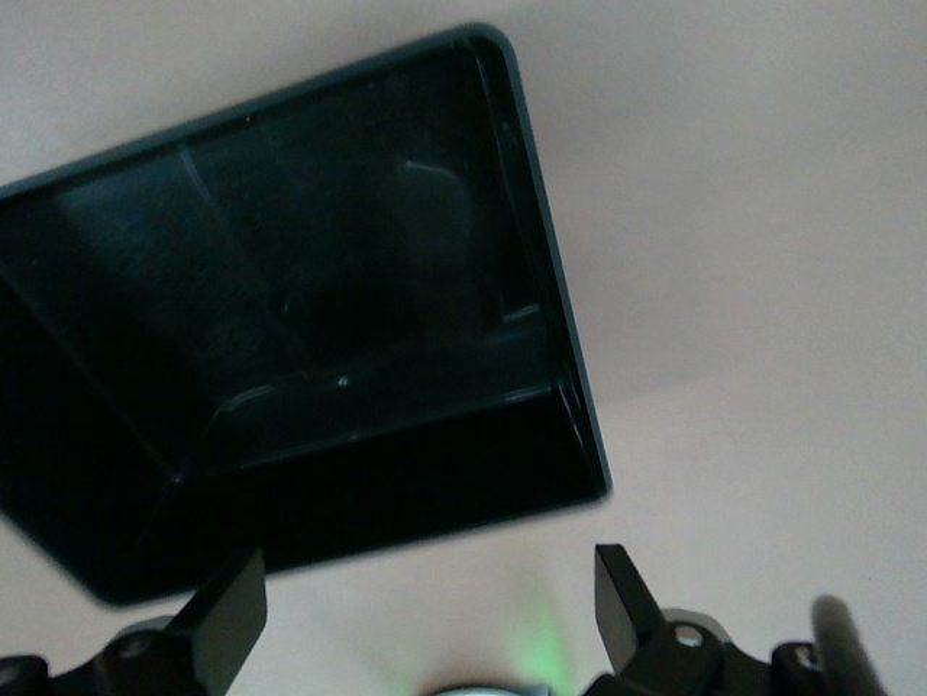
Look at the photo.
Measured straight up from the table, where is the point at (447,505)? Approximately 76 mm
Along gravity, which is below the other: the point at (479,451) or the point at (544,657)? The point at (544,657)
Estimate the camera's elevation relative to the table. Approximately 306 mm
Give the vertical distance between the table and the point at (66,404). Approximately 30 mm
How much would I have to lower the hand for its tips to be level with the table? Approximately 201 mm
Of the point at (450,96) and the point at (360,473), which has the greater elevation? The point at (360,473)
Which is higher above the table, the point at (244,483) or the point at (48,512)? The point at (48,512)
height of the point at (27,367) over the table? Approximately 32 mm
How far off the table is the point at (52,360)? Approximately 17 mm
